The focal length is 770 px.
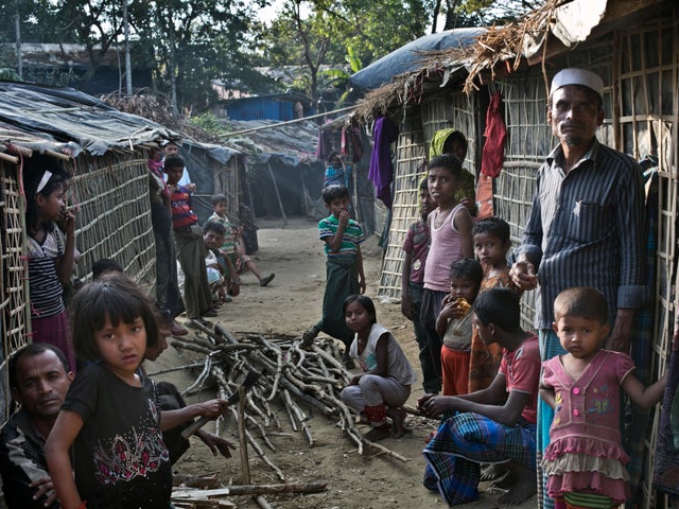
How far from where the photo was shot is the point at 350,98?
25780 millimetres

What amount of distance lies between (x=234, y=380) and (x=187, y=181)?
7249 millimetres

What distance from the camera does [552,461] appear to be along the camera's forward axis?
3.13 metres

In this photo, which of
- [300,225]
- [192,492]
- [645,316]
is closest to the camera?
[645,316]

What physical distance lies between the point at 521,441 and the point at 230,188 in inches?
610

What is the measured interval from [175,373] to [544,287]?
4689 mm

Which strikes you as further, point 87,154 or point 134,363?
point 87,154

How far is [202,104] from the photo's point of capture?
29060 mm

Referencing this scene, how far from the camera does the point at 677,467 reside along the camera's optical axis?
2.82 m

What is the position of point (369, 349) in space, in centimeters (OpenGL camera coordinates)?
(21, -66, -537)

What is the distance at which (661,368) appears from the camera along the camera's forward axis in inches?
126

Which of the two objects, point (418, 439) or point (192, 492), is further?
point (418, 439)

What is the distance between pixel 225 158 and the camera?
1717cm

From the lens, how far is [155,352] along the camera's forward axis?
341cm

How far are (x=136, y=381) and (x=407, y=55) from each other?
12225 millimetres

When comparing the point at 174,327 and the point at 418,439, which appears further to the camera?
the point at 174,327

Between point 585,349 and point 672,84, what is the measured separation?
114 centimetres

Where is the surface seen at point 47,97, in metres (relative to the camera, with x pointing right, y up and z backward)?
(-2.90, 1.56, -7.66)

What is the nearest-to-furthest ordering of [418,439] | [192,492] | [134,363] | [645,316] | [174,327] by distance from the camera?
[134,363], [645,316], [192,492], [418,439], [174,327]

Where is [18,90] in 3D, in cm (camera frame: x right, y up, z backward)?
(-296, 151, -714)

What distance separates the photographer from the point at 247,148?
23.7 m

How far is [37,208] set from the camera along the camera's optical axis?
181 inches

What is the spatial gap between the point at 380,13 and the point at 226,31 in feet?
23.7
